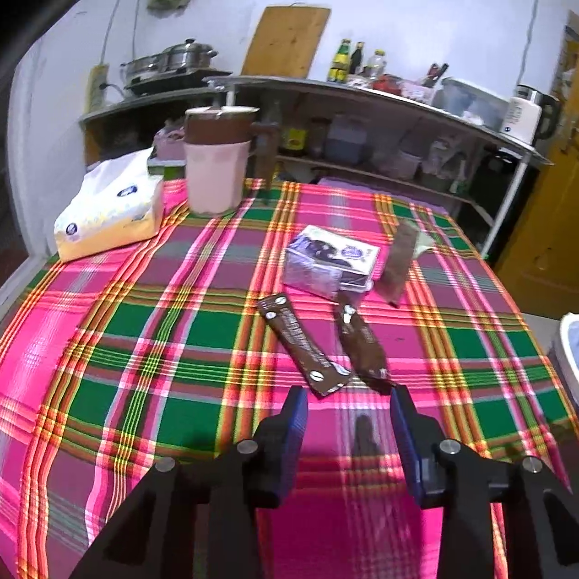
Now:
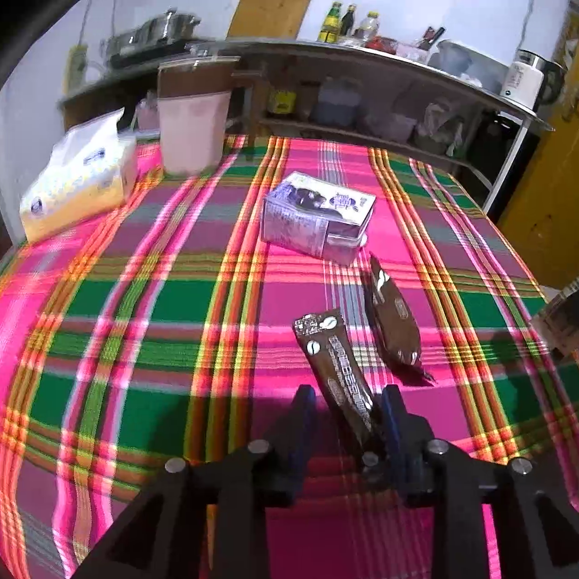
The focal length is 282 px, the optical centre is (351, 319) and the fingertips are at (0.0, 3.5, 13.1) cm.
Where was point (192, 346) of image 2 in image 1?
[222, 366]
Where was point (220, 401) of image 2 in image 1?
[246, 410]
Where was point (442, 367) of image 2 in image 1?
[426, 390]
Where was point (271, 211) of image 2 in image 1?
[292, 261]
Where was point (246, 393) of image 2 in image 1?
[268, 405]
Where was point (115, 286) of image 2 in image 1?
[152, 312]
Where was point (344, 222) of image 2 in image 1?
[354, 272]
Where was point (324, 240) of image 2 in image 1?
[337, 287]
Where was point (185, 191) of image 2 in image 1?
[210, 230]
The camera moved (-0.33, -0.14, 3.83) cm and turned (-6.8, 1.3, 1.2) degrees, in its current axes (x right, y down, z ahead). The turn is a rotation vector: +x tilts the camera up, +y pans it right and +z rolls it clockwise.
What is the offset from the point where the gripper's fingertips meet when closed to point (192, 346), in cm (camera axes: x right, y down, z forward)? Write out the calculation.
Same point in image 1: (222, 366)
Lens distortion: too large to triangulate
Depth by eye: about 13.1 cm
Right of the camera: about -8.4 cm
Down from the camera: about 1.4 cm
Offset = (right, down, depth) - fingertips = (-8.4, 1.4, 13.1) - (0.0, 3.5, 13.1) = (-8.4, -2.1, 0.0) cm
If I closed now, would that point be between the fingertips? no
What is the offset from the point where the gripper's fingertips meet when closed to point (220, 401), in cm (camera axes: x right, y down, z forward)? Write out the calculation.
Same point in image 1: (246, 410)
Lens distortion: too large to triangulate
Depth by eye: about 11.7 cm
Right of the camera: about -6.1 cm
Down from the camera: about 3.8 cm
Offset = (right, down, depth) - fingertips = (-6.1, 3.8, 11.7) - (0.0, 3.5, 13.1) = (-6.1, 0.3, -1.4) cm
If I closed now, would that point be between the fingertips? no
